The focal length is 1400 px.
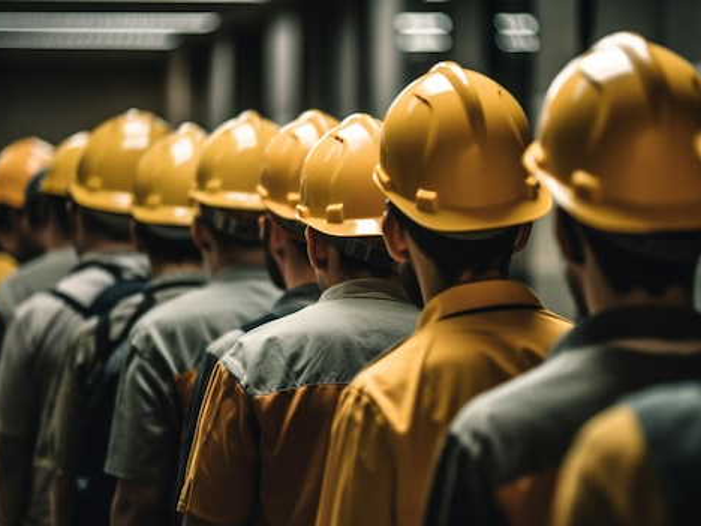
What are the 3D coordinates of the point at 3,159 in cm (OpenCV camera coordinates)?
(-183, -54, 740)

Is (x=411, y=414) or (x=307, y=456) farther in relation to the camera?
(x=307, y=456)

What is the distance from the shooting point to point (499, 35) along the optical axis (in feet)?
24.1

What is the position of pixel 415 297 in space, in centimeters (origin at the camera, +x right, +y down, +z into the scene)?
(11, 6, 243)

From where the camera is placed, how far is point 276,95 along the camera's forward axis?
11664mm

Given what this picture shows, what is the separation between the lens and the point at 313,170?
2.96 m

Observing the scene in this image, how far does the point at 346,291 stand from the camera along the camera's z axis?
280 centimetres

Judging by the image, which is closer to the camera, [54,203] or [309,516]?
[309,516]

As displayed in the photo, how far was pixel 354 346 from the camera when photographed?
8.90 feet

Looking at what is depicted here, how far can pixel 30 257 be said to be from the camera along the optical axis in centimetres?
677

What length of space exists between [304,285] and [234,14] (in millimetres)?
8490

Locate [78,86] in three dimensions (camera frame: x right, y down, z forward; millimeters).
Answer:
(-2777, -1806, 14321)

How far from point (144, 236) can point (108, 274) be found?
510mm

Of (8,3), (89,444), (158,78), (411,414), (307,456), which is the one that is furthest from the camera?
(158,78)

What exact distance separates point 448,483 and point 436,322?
1.81 feet

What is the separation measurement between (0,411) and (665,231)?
11.7ft

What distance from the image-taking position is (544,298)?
703 cm

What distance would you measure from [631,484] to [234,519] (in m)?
1.57

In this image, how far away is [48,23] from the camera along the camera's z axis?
453 inches

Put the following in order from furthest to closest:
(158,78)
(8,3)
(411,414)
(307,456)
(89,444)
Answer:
1. (158,78)
2. (8,3)
3. (89,444)
4. (307,456)
5. (411,414)

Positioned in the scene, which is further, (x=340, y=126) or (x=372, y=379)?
(x=340, y=126)

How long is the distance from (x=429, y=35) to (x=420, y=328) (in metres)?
6.26

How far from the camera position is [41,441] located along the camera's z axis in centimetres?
457
